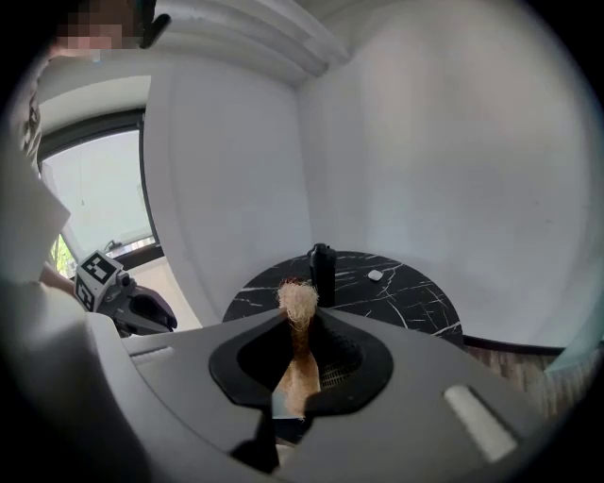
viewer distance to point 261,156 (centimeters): 83.6
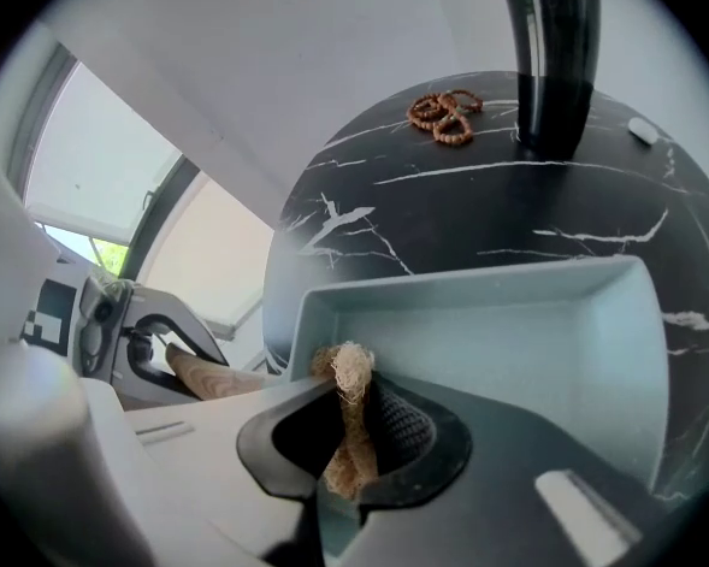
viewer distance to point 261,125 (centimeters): 38.3
